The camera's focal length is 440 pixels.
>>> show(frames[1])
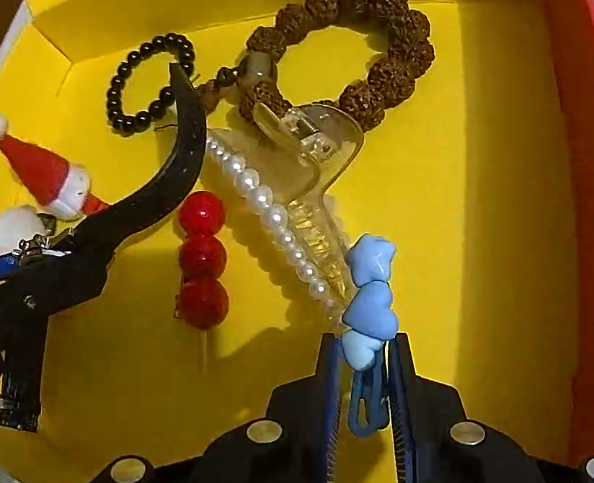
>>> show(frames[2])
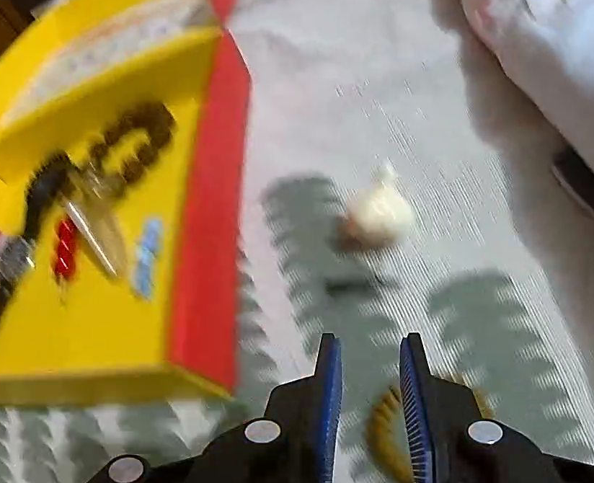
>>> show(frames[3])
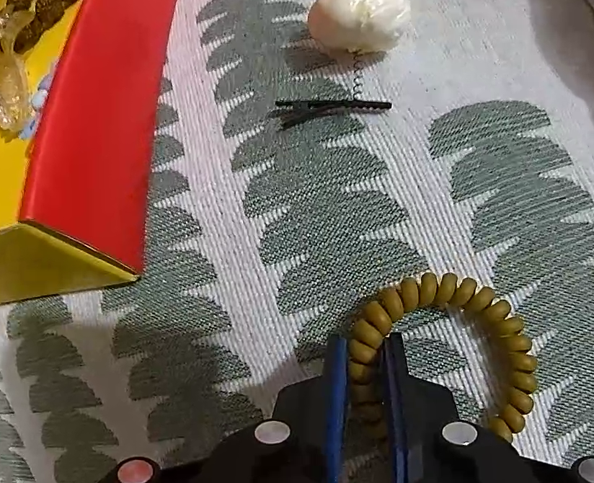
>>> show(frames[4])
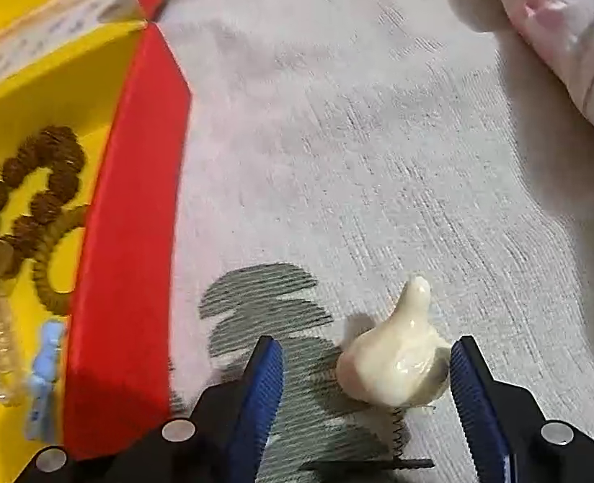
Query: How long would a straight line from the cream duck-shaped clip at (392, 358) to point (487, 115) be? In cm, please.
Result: 12.9 cm
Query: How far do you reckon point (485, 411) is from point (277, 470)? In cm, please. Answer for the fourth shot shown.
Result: 8.6 cm
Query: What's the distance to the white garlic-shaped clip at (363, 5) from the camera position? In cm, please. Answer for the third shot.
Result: 13.1 cm
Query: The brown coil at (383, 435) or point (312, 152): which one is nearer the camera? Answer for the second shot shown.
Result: the brown coil at (383, 435)
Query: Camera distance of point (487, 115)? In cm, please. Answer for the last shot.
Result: 18.8 cm
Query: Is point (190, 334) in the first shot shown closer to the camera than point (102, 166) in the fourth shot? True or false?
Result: false
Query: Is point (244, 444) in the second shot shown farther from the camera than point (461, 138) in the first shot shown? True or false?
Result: false
